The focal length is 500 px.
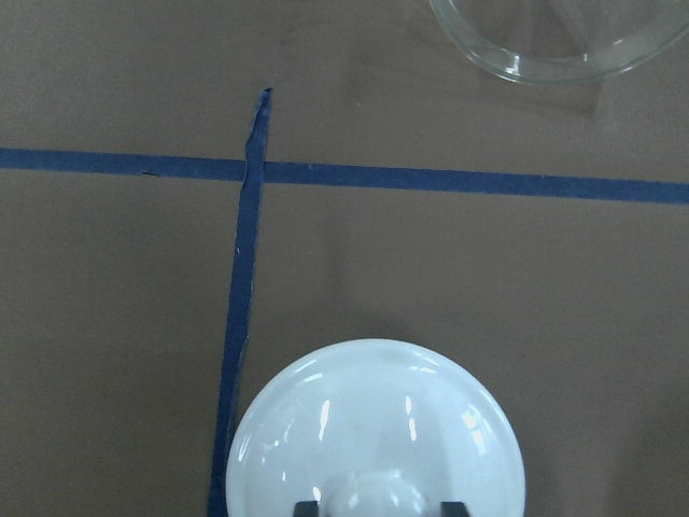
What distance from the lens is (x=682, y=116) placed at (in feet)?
0.74

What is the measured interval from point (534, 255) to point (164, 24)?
0.20 meters

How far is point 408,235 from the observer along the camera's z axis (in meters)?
0.22

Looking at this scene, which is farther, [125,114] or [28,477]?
[125,114]

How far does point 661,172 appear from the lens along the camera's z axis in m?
0.22

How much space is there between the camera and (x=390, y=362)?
0.652 feet

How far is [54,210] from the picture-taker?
0.737 ft

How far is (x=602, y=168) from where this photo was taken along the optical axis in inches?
8.73

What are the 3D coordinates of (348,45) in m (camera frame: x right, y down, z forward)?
(0.002, -0.101, 0.235)

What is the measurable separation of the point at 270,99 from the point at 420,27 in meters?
0.08

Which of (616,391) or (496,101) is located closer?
(616,391)

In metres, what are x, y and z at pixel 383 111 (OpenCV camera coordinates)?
(0.018, -0.068, 0.229)

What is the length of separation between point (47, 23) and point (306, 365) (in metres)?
0.21

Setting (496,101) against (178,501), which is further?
(496,101)

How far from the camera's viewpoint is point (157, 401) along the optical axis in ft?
0.69

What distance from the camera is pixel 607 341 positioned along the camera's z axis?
0.21m

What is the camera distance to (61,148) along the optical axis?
0.753 feet

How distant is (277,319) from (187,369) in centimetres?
4.3

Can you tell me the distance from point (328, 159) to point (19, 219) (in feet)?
0.47

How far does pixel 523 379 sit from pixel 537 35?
0.16 meters

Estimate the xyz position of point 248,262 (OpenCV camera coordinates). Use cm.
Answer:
(-4.2, 0.1, 21.9)
